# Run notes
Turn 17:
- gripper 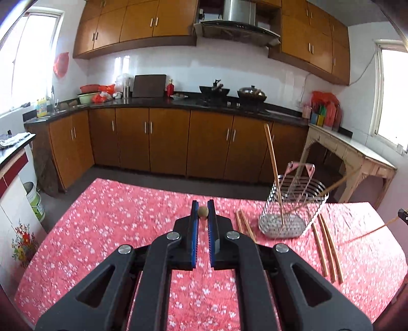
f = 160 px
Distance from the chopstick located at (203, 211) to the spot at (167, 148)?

Between the spot at (167, 148) and the chopstick located at (203, 211), the distance is 140.7 cm.

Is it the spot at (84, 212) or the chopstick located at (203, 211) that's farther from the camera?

For the spot at (84, 212) versus the chopstick located at (203, 211), the deeper object is the spot at (84, 212).

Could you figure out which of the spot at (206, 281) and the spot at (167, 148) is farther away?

Comparing the spot at (206, 281) with the spot at (167, 148), the object at greater depth is the spot at (167, 148).

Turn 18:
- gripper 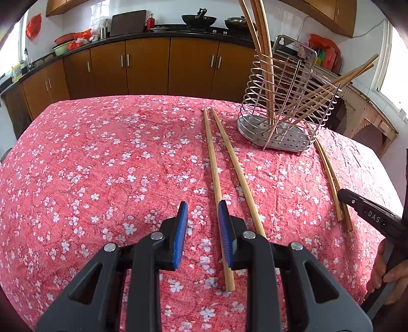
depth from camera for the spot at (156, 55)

The z-distance from the camera to the spot at (156, 55) is 98.8 cm.

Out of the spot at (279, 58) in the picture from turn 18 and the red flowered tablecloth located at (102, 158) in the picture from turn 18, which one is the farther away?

Looking at the spot at (279, 58) in the picture from turn 18 and the red flowered tablecloth located at (102, 158) in the picture from turn 18, the one further back is the spot at (279, 58) in the picture from turn 18.

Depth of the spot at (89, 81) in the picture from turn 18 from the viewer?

The scene depth at the spot at (89, 81) in the picture from turn 18 is 104.8 cm.

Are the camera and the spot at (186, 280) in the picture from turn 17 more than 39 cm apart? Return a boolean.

False

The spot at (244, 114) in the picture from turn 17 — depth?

The distance from the camera to the spot at (244, 114) in the picture from turn 17 comes out to 128.9 cm.

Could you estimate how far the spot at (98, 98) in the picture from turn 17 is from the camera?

The distance from the camera to the spot at (98, 98) in the picture from turn 17 comes out to 145.9 cm.

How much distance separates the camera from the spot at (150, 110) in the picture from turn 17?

The camera is separated from the spot at (150, 110) in the picture from turn 17 by 129.7 cm.

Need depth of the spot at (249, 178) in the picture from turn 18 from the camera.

The depth of the spot at (249, 178) in the picture from turn 18 is 18.1 cm.

